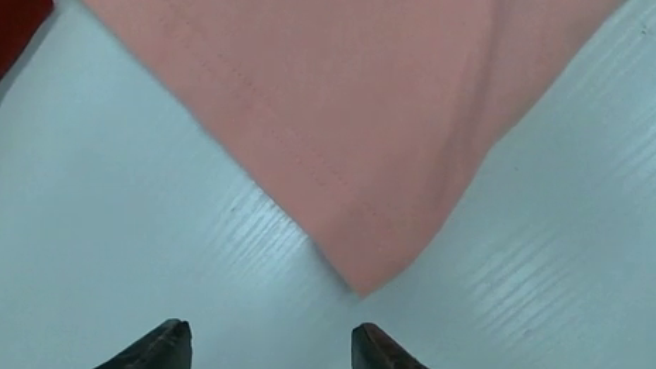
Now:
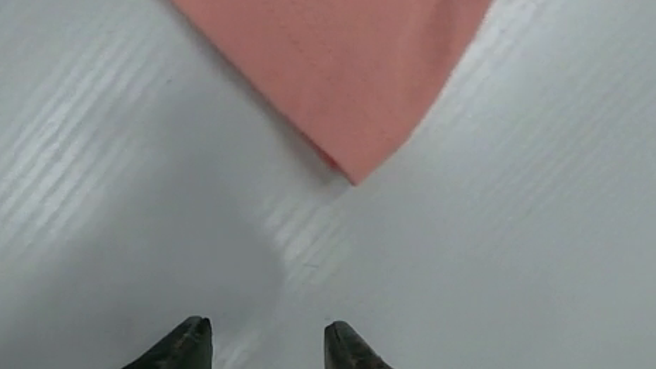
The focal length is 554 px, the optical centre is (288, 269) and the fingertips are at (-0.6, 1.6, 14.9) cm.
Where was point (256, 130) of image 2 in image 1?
[289, 249]
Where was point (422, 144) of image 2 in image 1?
[423, 271]
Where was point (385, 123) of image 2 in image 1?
[392, 248]
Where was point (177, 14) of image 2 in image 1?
[238, 167]
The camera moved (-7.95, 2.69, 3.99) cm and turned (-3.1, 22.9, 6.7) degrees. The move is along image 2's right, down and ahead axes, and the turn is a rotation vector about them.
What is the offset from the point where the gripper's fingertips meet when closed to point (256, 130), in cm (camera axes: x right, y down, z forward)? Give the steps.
In image 1: (289, 249)
Lens distortion: small
Without the rotation = (289, 249) rotated by (3.1, -22.9, -6.7) degrees = (51, 229)
Parallax in x = 51 - 256 = -205 px
Pixels from centre = 51 - 288 = -237 px
Depth = (focal length * move right - pixels from centre * move ahead) / parallax = (554 * (-7.95) - (-237) * 3.99) / (-205) = (-4404.3 - (-945.63)) / (-205) = -3458.67 / (-205) = 16.9 cm
Right of the camera = (x - centre x) * depth / focal length = (256 - 288) * 16.9 / 554 = -1.0 cm
Down from the camera = (y - centre y) * depth / focal length = (130 - 269) * 16.9 / 554 = -4.2 cm
Offset = (right, down, depth) - fingertips = (-1.0, -4.2, 16.9) - (-0.6, 1.6, 14.9) = (-0.4, -5.8, 2.0) cm
Between the fingers? no
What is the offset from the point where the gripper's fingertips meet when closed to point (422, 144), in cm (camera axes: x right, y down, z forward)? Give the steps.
In image 1: (423, 271)
Lens distortion: small
Without the rotation = (423, 271) rotated by (3.1, -22.9, -6.7) degrees = (196, 238)
Parallax in x = 196 - 422 = -226 px
Pixels from centre = 196 - 288 = -92 px
Depth = (focal length * move right - pixels from centre * move ahead) / parallax = (554 * (-7.95) - (-92) * 3.99) / (-226) = (-4404.3 - (-367.08)) / (-226) = -4037.22 / (-226) = 17.9 cm
Right of the camera = (x - centre x) * depth / focal length = (422 - 288) * 17.9 / 554 = 4.3 cm
Down from the camera = (y - centre y) * depth / focal length = (144 - 269) * 17.9 / 554 = -4.0 cm
Offset = (right, down, depth) - fingertips = (4.3, -4.0, 17.9) - (-0.6, 1.6, 14.9) = (4.9, -5.6, 3.0) cm
Between the fingers? no
